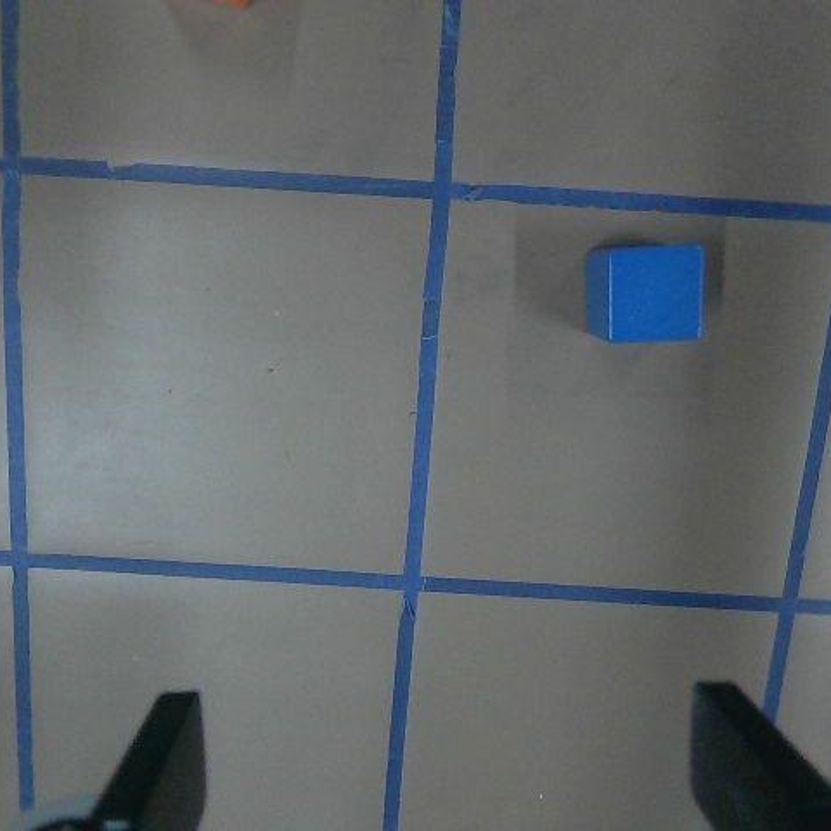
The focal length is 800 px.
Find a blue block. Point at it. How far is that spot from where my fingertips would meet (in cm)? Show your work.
Where the fingertips would meet: at (442, 707), depth: about 16.0 cm
Blue block: at (643, 289), depth: about 41.5 cm
Forward = object depth - fingertip depth = 41.5 - 16.0 = 25.5 cm
Right of the fingertips: about 12.3 cm
Down from the fingertips: about -12.4 cm
Distance = sqrt(forward^2 + right^2 + down^2) = sqrt(25.5^2 + 12.3^2 + (-12.4)^2) = 30.9 cm
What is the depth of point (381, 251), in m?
0.461
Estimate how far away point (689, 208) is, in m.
0.455
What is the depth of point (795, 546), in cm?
49.6
